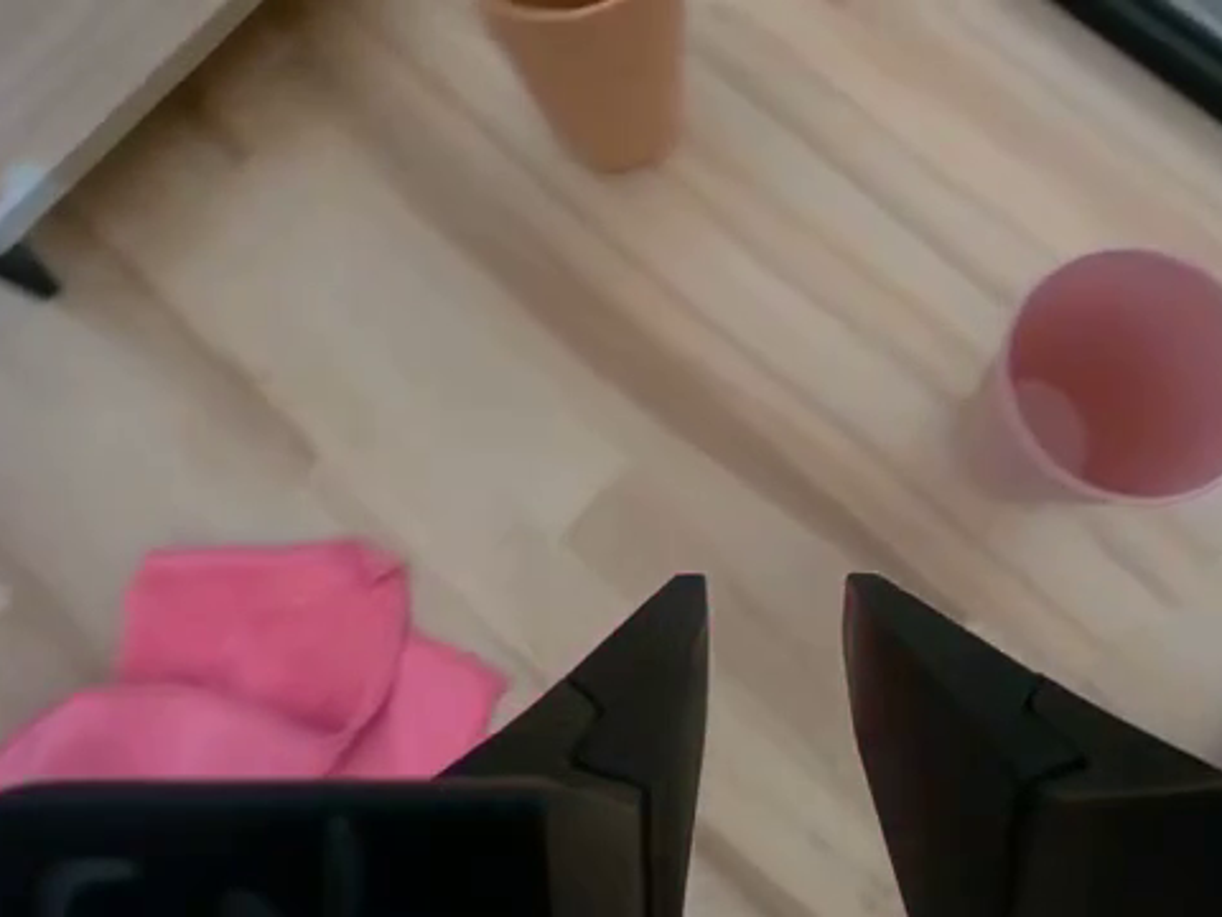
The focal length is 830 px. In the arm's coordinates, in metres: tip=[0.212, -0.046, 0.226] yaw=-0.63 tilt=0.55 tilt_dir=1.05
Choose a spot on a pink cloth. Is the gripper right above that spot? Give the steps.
Pink cloth: at (283, 683)
Going straight down, the gripper lands at: (776, 616)
Offset right in the picture ≈ -0.204 m
Offset up in the picture ≈ -0.029 m
Picture right, in the arm's axes = (cos(yaw), sin(yaw)) = (cos(-0.63), sin(-0.63)) = (0.808, -0.589)
Picture up, in the arm's axes = (-sin(yaw), cos(yaw)) = (0.589, 0.808)
Move = offset right × picture right + offset up × picture up = -0.204 × (0.808, -0.589) + (-0.029) × (0.589, 0.808) = (-0.182, 0.097) m
Goal = tip + move = (0.212, -0.046) + (-0.182, 0.097) = (0.030, 0.051) m
Distance to move = √((-0.182)² + 0.097²) = 0.206 m
Lined up (within 0.02 m)? 0.206 ≥ 0.02, so no
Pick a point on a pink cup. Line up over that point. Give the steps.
Pink cup: at (1126, 385)
Going straight down, the gripper lands at: (776, 616)
Offset right in the picture ≈ 0.135 m
Offset up in the picture ≈ 0.088 m
Picture right, in the arm's axes = (cos(yaw), sin(yaw)) = (cos(-0.63), sin(-0.63)) = (0.808, -0.589)
Picture up, in the arm's axes = (-sin(yaw), cos(yaw)) = (0.589, 0.808)
Move = offset right × picture right + offset up × picture up = 0.135 × (0.808, -0.589) + 0.088 × (0.589, 0.808) = (0.161, -0.008) m
Goal = tip + move = (0.212, -0.046) + (0.161, -0.008) = (0.373, -0.054) m
Distance to move = √(0.161² + (-0.008)²) = 0.161 m
Lined up to begin with (within 0.02 m)? 0.161 ≥ 0.02, so no
